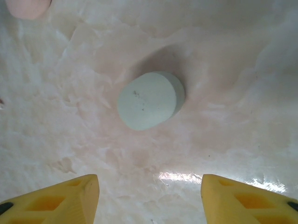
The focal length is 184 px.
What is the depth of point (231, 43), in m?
0.126
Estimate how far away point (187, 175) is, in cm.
17.1
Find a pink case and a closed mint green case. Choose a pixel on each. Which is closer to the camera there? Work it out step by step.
Pink case: at (28, 7), depth ≈ 19.6 cm
Closed mint green case: at (149, 99), depth ≈ 14.1 cm
Comparison: 14.1 < 19.6
Answer: closed mint green case
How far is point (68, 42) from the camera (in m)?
0.210
